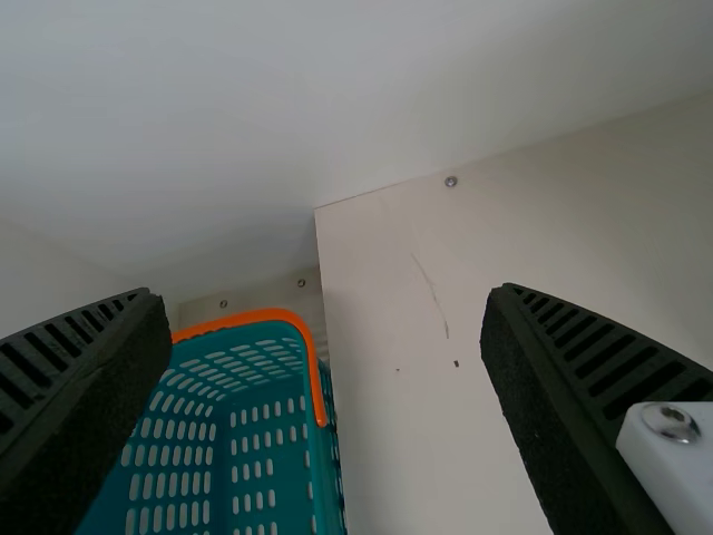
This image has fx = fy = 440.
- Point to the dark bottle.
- I don't see the dark bottle anywhere in the frame.
- Is the surface at (93,379) at less than 0.03 m from the camera? Yes or no?
- No.
